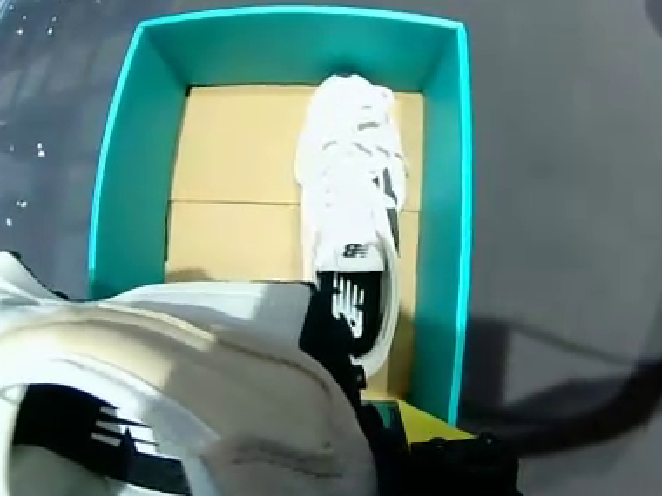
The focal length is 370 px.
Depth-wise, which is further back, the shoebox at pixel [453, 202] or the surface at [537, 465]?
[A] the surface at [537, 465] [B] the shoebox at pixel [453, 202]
[A] the surface at [537, 465]
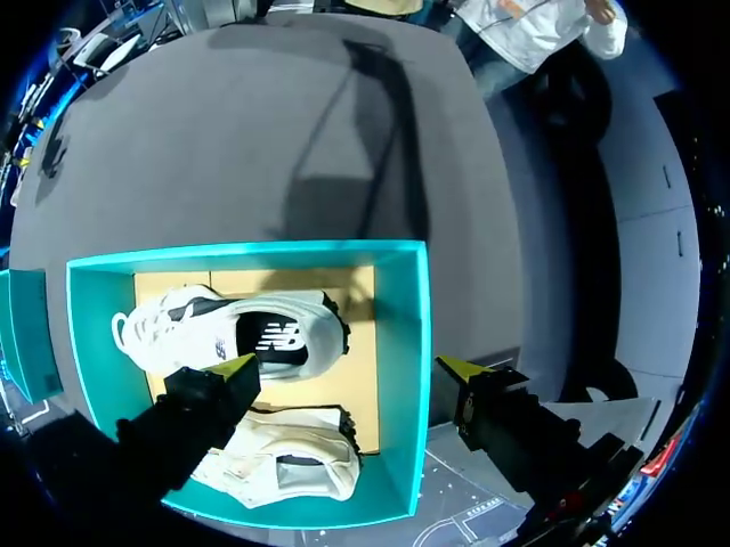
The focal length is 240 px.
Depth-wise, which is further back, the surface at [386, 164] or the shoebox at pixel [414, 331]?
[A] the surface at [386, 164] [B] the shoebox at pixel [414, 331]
[A] the surface at [386, 164]
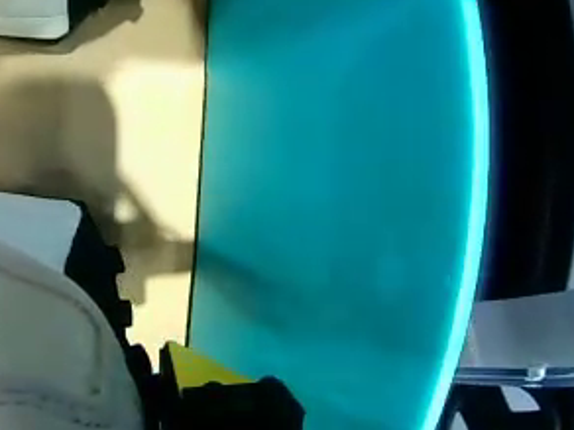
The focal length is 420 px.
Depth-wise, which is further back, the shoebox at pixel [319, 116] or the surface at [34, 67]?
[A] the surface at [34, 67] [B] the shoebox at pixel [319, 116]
[A] the surface at [34, 67]
